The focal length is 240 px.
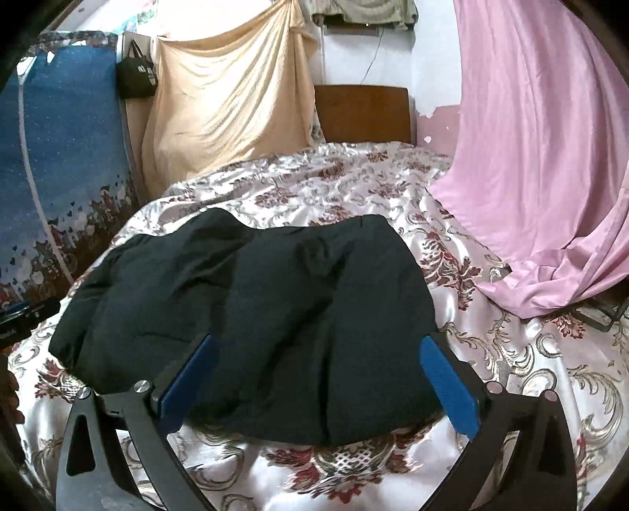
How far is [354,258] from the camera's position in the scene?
24.6 cm

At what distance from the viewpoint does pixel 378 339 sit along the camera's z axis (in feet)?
0.59

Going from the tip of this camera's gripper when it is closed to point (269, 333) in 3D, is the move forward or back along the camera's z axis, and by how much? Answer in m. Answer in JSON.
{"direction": "forward", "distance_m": 0.060}

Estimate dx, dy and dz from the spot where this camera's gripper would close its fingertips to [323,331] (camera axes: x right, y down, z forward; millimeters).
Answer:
(6, 20, 74)

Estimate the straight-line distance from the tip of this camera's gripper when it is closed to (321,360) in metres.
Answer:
0.07

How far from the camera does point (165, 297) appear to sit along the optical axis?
0.20 meters

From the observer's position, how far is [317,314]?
214 mm

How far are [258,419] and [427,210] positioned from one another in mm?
605

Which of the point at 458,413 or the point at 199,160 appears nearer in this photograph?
the point at 458,413

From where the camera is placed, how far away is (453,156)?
1.11 meters

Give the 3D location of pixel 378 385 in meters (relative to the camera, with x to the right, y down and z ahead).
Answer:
(0.047, 0.089, 0.159)

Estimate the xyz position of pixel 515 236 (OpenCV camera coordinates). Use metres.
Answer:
(0.463, -0.068, 0.416)

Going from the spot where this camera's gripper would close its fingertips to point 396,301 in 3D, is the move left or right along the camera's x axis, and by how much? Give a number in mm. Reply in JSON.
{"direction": "right", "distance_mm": 68}

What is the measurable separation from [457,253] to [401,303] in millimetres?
304

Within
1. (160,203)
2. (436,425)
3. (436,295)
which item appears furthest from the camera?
(160,203)

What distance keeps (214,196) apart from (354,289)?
72.2 cm

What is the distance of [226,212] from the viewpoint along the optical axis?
12.60 inches

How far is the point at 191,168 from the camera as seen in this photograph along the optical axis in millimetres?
1204

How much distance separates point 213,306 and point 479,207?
67.8 cm

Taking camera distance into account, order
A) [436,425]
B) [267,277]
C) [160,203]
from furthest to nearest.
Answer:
[160,203] > [267,277] > [436,425]

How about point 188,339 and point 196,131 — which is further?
point 196,131

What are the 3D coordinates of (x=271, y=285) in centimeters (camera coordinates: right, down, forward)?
(-4.1, 1.9, 22.4)

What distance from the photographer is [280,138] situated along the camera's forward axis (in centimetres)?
141.6

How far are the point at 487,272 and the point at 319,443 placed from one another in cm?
38.5

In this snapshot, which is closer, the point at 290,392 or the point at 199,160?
the point at 290,392

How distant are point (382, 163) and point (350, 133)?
0.73 meters

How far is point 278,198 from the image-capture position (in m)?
0.74
